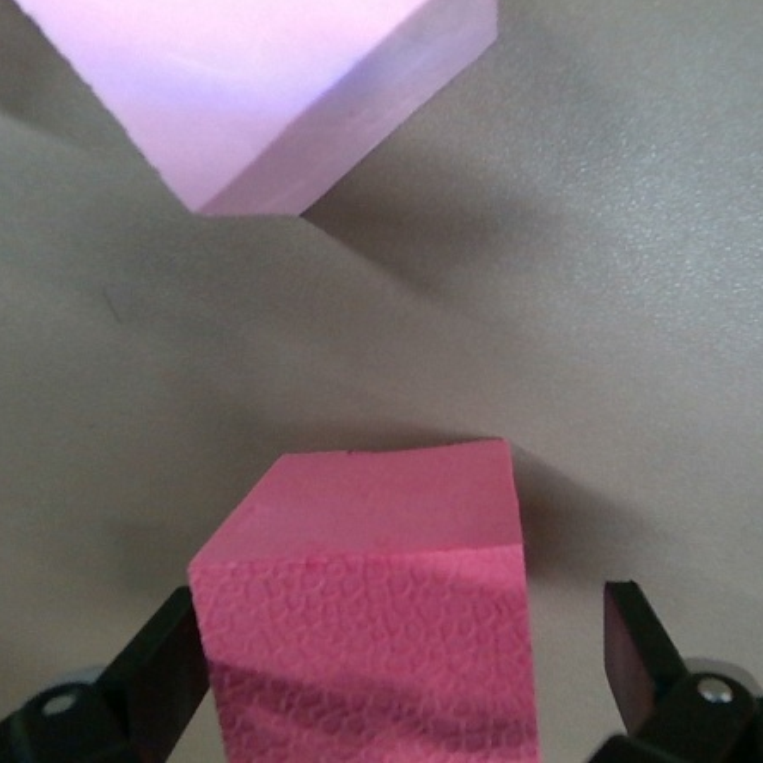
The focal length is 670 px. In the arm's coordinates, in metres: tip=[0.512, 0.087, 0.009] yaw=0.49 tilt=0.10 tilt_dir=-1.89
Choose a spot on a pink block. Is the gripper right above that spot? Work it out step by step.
Pink block: at (244, 59)
Going straight down, the gripper lands at: (410, 595)
Error right in the picture: about -0.016 m
Error up in the picture: about 0.114 m
Picture right, in the arm's axes = (cos(yaw), sin(yaw)) = (cos(0.49), sin(0.49)) = (0.882, 0.471)
Picture up, in the arm's axes = (-sin(yaw), cos(yaw)) = (-0.471, 0.882)
Move = error right * picture right + error up * picture up = -0.016 * (0.882, 0.471) + 0.114 * (-0.471, 0.882) = (-0.068, 0.093) m
Goal = tip + move = (0.512, 0.087) + (-0.068, 0.093) = (0.444, 0.180) m
Distance to move = sqrt((-0.068)^2 + 0.093^2) = 0.115 m
Lined up (within 0.02 m)? 0.115 >= 0.02, so no
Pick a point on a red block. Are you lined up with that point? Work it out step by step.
Red block: at (365, 609)
Going straight down, the gripper lands at: (410, 595)
Error right in the picture: about -0.002 m
Error up in the picture: about 0.025 m (measured parallel to the ground, though from here the point appears below the landing spot)
Picture right, in the arm's axes = (cos(yaw), sin(yaw)) = (cos(0.49), sin(0.49)) = (0.882, 0.471)
Picture up, in the arm's axes = (-sin(yaw), cos(yaw)) = (-0.471, 0.882)
Move = error right * picture right + error up * picture up = -0.002 * (0.882, 0.471) + 0.025 * (-0.471, 0.882) = (-0.014, 0.021) m
Goal = tip + move = (0.512, 0.087) + (-0.014, 0.021) = (0.498, 0.108) m
Distance to move = sqrt((-0.014)^2 + 0.021^2) = 0.025 m
Lined up (within 0.02 m)? 0.025 >= 0.02, so no
